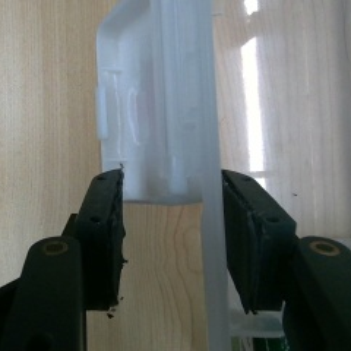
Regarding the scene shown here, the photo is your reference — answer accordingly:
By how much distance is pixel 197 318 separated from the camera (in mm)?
167

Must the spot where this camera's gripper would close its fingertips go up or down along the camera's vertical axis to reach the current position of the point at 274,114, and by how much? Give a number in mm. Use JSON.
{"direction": "up", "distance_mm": 40}

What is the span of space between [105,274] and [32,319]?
28mm

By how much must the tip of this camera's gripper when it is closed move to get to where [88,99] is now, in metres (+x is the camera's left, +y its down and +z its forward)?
(0.045, -0.050, 0.057)

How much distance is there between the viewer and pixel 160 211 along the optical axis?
16.8cm

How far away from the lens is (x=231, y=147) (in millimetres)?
168

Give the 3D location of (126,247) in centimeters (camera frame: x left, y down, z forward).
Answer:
(2.6, 3.9, 16.8)

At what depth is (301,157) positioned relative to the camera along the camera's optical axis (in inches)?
6.58

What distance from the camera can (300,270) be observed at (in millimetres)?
69

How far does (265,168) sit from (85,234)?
0.116 meters

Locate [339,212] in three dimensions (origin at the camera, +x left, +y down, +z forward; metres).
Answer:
(-0.081, 0.019, 0.166)

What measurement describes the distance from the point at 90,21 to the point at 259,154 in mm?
116

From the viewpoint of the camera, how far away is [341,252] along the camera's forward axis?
0.238 ft

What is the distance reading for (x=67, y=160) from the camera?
0.169 m

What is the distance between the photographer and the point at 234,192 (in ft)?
0.305

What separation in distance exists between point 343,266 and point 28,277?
63 millimetres

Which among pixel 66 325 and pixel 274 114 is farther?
pixel 274 114

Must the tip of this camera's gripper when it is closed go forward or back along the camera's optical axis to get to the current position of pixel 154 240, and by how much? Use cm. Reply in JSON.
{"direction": "forward", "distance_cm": 5.5}

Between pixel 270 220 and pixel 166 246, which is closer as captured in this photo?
pixel 270 220

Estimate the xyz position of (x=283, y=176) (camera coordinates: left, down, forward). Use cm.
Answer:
(-5.4, 0.0, 16.7)

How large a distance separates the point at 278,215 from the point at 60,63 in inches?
5.74

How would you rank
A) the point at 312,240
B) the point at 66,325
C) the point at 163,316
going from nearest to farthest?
1. the point at 66,325
2. the point at 312,240
3. the point at 163,316

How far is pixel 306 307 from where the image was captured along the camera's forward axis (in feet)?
0.211

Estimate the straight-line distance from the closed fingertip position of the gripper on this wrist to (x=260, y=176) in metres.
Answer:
0.072

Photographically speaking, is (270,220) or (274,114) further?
(274,114)

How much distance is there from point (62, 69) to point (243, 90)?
0.098 m

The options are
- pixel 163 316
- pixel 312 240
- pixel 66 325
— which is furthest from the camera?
pixel 163 316
